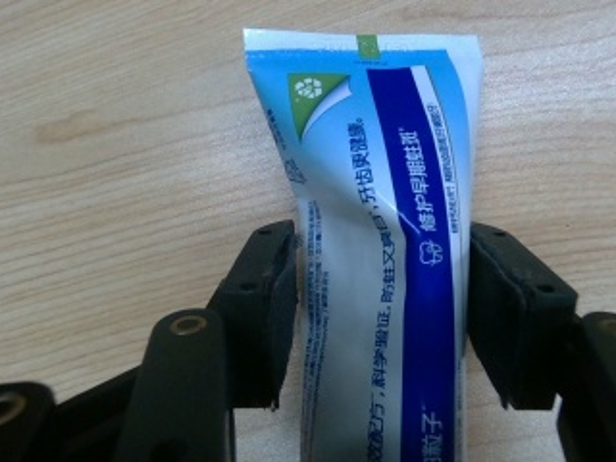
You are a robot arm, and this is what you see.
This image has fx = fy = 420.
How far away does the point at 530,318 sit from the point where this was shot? ~6.6 cm.
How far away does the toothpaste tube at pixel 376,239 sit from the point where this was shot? ~8.8 cm.
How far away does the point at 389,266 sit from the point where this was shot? ~8.7 cm.
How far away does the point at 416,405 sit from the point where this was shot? ~8.6 cm.
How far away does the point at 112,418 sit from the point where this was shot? ~6.3 cm.
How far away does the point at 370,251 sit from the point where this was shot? ~8.6 cm.
